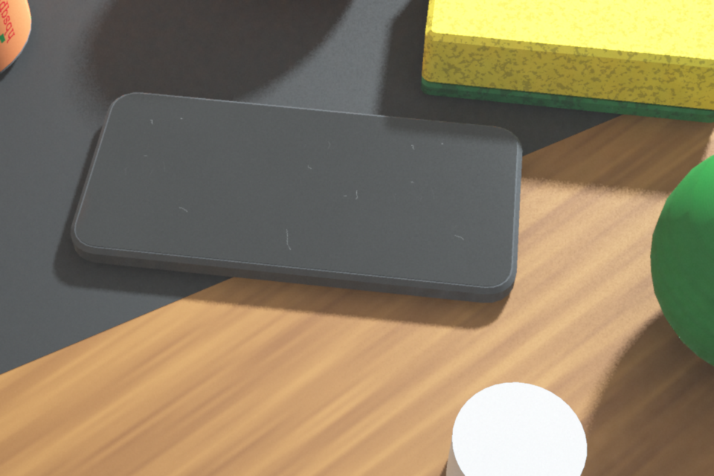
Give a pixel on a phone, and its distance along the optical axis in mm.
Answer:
(303,197), 395 mm

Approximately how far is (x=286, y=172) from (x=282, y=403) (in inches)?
3.24

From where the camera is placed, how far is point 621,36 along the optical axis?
1.344 feet

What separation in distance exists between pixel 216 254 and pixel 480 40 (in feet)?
0.381

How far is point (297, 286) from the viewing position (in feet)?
1.264

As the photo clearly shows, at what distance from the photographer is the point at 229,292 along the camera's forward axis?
1.258ft

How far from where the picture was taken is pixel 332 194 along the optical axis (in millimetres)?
396

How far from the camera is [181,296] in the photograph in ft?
1.254

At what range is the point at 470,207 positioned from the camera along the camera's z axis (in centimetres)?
39.4

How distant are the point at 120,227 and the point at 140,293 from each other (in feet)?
0.075

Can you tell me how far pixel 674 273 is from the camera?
33.7 centimetres

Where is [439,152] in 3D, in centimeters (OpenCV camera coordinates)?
(2.8, -2.9, 40.7)

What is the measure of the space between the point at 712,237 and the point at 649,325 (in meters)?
0.060

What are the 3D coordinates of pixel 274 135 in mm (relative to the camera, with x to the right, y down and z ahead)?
(-28, -35, 411)

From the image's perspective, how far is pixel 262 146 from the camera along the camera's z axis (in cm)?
40.8

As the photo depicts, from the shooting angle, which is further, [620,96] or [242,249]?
[620,96]

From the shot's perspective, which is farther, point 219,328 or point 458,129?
point 458,129
